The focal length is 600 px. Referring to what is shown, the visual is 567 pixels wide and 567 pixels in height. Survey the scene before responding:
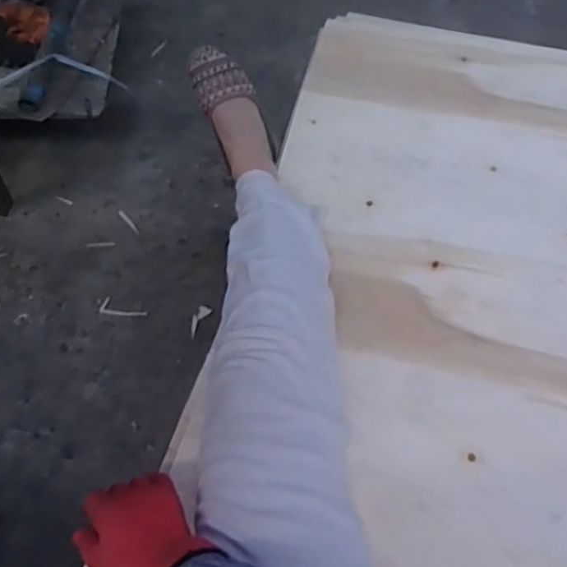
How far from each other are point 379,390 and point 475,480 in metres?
0.13

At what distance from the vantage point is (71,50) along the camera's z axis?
1108mm

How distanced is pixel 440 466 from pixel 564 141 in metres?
0.52

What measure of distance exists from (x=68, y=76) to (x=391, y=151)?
622 mm

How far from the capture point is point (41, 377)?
1.02 m

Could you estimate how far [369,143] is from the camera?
884 mm

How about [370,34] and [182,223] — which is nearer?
[370,34]

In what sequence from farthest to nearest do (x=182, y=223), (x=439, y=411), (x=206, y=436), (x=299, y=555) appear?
(x=182, y=223)
(x=439, y=411)
(x=206, y=436)
(x=299, y=555)

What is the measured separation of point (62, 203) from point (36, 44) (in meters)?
0.32

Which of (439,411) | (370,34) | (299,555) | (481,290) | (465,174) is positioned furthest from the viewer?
(370,34)

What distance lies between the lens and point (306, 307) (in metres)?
0.68

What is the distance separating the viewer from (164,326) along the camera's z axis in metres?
1.04

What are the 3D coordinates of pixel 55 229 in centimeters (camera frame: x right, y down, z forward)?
(-45.2, -11.0, 115.9)

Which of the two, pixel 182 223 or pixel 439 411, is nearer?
pixel 439 411

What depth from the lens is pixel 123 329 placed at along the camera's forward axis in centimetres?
104.9

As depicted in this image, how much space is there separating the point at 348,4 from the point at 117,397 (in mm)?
1152

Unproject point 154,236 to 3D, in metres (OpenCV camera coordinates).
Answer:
(-0.252, -0.096, 1.148)

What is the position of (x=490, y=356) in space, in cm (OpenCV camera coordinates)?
(23.6, 7.9, 70.9)

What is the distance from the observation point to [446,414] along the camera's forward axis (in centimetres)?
67.6

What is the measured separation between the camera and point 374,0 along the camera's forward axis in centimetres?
151.5

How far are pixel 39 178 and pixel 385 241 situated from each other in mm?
797

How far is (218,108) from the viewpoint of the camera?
85.4 centimetres

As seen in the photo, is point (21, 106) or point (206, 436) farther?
point (21, 106)
